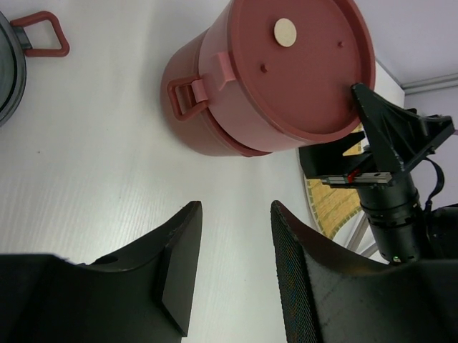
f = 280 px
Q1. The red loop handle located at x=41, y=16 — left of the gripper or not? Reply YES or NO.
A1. YES.

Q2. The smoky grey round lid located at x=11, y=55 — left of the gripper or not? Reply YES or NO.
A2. YES.

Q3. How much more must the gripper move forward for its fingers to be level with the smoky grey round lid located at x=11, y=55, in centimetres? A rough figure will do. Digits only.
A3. 14

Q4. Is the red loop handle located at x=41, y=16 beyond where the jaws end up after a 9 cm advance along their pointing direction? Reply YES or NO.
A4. YES.

